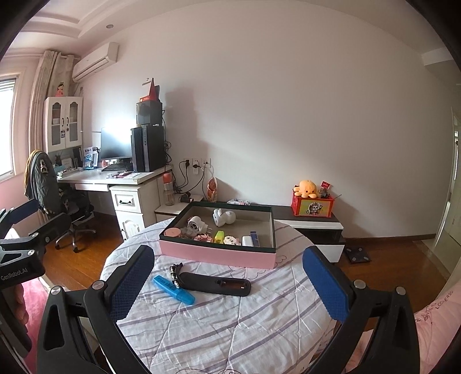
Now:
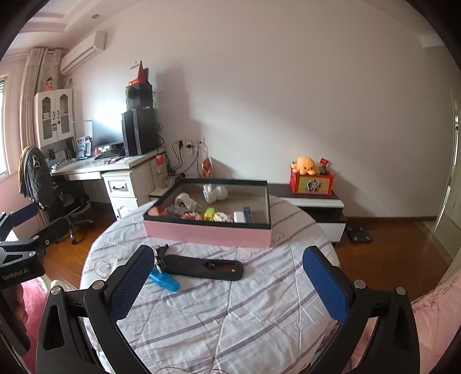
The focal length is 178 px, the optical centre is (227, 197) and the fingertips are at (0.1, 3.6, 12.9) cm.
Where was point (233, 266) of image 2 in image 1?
[242, 284]
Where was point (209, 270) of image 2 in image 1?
[221, 287]
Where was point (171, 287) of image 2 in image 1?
[187, 301]
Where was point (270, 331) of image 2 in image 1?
[274, 338]
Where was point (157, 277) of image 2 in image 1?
[174, 292]
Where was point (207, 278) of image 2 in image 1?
[219, 294]
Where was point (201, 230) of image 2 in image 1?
[212, 251]
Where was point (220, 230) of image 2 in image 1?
[229, 252]
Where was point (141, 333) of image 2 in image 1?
[161, 340]
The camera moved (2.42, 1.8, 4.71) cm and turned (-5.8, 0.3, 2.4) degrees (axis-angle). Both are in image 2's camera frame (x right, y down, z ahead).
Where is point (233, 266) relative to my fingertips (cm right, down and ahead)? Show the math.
In image 1: (242, 284)
Lens distortion: too large to triangulate
Depth by eye ≈ 29.3 cm
Right of the camera ≈ 1.1 cm
Down from the camera ≈ 12.1 cm
From the fingertips = (right, down, depth) - fingertips = (1.1, 12.1, 29.3) - (0.1, 3.6, 12.9) = (1.0, 8.5, 16.4) cm
Would the fingertips close on that exact spot? no
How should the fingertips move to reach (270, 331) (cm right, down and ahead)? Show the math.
In image 1: (274, 338)
Lens distortion: too large to triangulate
Depth by eye ≈ 18.1 cm
Right of the camera ≈ 5.8 cm
Down from the camera ≈ 17.8 cm
From the fingertips = (right, down, depth) - fingertips = (5.8, 17.8, 18.1) - (0.1, 3.6, 12.9) = (5.7, 14.2, 5.2) cm
Would the fingertips close on that exact spot? no
